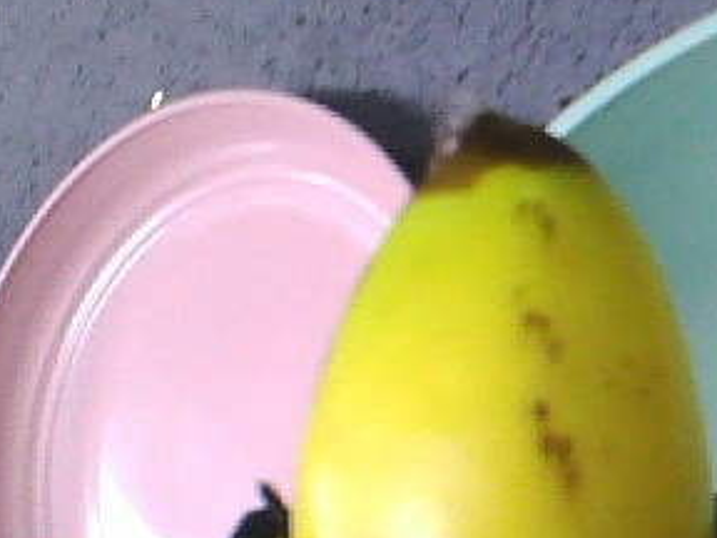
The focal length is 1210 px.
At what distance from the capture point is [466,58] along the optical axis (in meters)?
0.346

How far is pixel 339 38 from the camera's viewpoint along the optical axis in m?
0.379

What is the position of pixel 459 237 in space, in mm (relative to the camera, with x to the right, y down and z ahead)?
(8, -3, 101)

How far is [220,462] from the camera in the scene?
1.208 ft

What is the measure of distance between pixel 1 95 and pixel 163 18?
0.089 m

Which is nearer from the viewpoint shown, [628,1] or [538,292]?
[538,292]

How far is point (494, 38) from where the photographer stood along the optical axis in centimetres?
34.1

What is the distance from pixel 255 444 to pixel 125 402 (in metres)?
0.060

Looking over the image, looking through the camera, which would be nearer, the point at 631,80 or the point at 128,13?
the point at 631,80

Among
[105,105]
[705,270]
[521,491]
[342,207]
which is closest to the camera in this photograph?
[521,491]

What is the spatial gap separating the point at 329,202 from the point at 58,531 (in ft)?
0.472

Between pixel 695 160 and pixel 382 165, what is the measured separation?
124 mm

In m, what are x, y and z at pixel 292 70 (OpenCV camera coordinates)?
(-0.021, -0.063, 0.389)

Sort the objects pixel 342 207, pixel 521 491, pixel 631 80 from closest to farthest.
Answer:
pixel 521 491 < pixel 631 80 < pixel 342 207

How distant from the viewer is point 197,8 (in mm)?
426

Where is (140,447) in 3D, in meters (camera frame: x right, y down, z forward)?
(-0.068, 0.056, 0.391)

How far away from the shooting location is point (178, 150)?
1.258ft

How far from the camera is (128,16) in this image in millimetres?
450

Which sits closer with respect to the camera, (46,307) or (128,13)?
(46,307)

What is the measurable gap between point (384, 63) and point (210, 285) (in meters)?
0.087

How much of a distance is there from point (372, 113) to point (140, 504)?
140 millimetres

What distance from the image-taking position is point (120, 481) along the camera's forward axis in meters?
0.393

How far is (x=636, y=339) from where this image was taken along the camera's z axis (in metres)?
0.097
